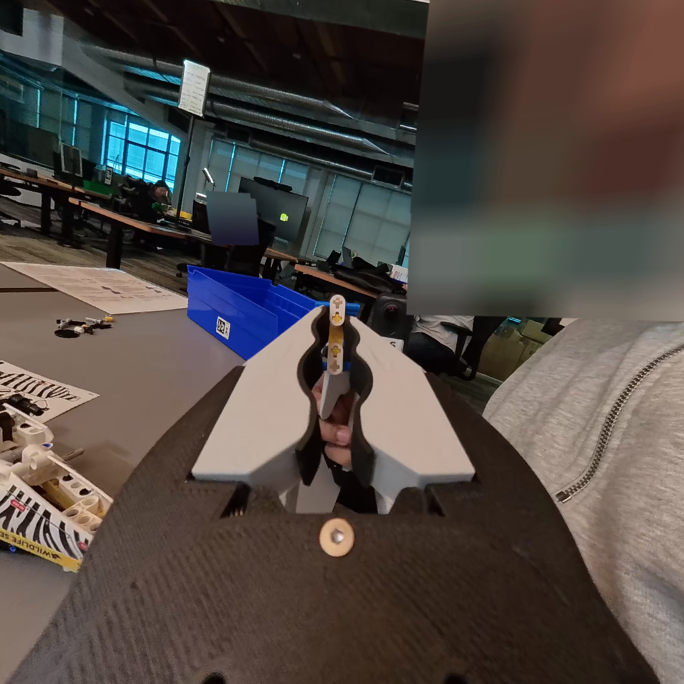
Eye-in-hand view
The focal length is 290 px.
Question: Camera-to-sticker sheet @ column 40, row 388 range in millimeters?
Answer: 278

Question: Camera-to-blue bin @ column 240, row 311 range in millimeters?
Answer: 467

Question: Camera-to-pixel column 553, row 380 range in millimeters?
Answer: 239

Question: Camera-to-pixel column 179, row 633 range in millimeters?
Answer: 40

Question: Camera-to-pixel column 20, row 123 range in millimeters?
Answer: 4982

